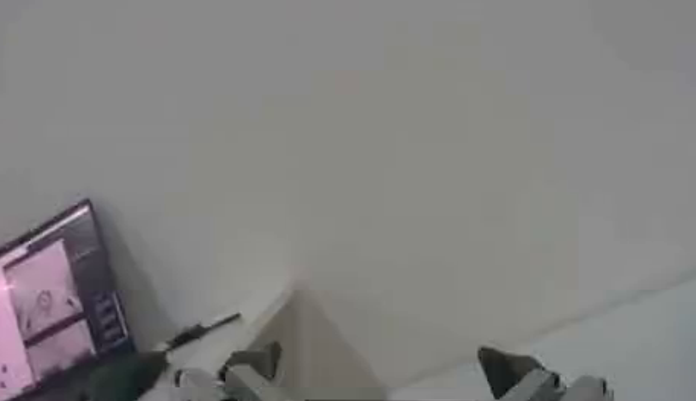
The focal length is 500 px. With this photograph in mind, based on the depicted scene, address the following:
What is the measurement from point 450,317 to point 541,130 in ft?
0.886

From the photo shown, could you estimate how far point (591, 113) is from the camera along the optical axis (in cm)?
58.9

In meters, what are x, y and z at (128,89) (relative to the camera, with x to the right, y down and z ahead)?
(-0.306, -0.154, 0.713)

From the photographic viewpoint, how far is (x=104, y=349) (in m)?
0.712

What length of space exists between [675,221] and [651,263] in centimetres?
5.6

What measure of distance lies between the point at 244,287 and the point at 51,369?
317 mm

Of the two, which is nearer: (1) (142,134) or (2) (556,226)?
(2) (556,226)

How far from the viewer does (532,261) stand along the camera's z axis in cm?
63.5

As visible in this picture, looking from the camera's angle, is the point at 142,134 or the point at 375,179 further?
the point at 142,134

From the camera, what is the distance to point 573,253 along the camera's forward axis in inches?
24.48

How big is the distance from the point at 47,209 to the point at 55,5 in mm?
297

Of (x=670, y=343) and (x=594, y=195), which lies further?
(x=594, y=195)

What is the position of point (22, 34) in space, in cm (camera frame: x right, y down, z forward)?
(-46.4, -23.5, 73.3)

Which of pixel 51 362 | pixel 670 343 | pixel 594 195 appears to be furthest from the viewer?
pixel 51 362

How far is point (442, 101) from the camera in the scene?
623mm

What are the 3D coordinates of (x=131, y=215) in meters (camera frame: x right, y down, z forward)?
(-0.321, 0.023, 0.749)

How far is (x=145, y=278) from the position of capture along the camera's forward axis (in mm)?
765

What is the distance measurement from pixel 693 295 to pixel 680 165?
5.90 inches

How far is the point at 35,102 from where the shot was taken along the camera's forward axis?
74.8 cm

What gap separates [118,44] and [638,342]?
0.748 meters

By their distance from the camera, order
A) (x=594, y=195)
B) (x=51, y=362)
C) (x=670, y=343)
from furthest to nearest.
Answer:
(x=51, y=362), (x=594, y=195), (x=670, y=343)

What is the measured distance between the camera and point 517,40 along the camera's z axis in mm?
592

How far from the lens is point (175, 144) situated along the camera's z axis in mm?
712
